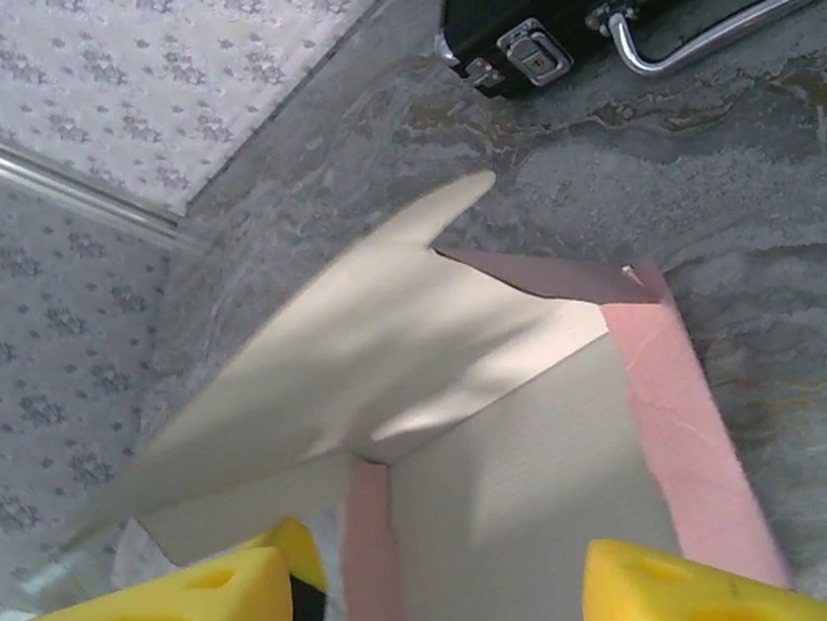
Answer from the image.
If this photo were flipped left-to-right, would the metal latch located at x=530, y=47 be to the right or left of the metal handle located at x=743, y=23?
right
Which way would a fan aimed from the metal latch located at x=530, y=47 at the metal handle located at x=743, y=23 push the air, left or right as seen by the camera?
right
